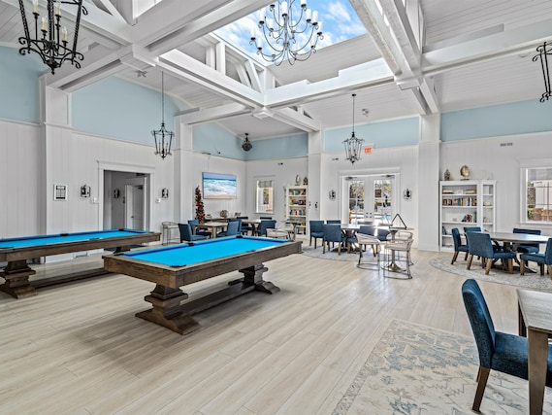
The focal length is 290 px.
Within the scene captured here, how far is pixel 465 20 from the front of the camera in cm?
583

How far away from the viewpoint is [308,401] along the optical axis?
6.82 ft

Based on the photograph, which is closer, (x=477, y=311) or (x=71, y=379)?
(x=477, y=311)

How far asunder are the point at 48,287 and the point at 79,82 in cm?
408

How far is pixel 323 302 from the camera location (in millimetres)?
4069

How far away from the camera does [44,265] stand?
5.98 m

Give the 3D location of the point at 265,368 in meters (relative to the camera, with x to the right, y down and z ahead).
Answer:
(-0.09, 1.35, 2.47)

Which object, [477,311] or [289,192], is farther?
[289,192]

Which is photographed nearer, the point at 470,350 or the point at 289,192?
the point at 470,350

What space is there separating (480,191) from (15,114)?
10.9 m

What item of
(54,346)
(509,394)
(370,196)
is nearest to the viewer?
(509,394)

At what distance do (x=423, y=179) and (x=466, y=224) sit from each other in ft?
5.40

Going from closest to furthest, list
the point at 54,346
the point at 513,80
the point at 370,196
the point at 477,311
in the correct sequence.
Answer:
the point at 477,311
the point at 54,346
the point at 513,80
the point at 370,196

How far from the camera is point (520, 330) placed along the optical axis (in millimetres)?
2396

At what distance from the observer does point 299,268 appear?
6078mm

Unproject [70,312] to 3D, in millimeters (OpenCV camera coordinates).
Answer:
(-2546, 1296, 3603)

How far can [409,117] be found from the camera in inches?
350

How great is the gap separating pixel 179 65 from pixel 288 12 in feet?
7.24

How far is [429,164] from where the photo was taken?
8.35 meters

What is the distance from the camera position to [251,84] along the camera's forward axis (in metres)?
7.50

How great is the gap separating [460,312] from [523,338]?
6.03ft

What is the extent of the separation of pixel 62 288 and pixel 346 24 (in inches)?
281

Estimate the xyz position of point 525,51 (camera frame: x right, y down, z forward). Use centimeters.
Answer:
(379, -238, 455)
